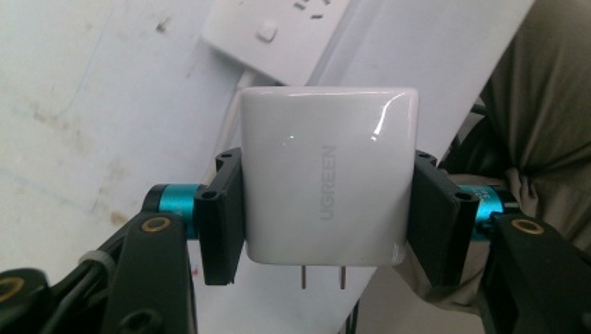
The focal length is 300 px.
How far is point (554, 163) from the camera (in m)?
0.417
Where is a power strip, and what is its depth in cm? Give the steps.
Location: (273, 34)
Endpoints: (208, 43), (328, 43)
Size in pixels = 328 - 208 = 120 px
Real size ≈ 8.6 cm
Distance from the camera = focal length * real size / size in pixels = 300 * 8.6 / 120 = 21.5 cm
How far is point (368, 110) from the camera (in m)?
0.088
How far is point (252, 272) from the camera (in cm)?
26.5
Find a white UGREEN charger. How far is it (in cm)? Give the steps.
Location: (329, 135)
Endpoints: (328, 265), (330, 88)
Size in pixels = sqrt((330 - 328)^2 + (265 - 88)^2) = 177 px
Real size ≈ 5.6 cm
Distance from the camera = focal length * real size / size in pixels = 300 * 5.6 / 177 = 9.5 cm
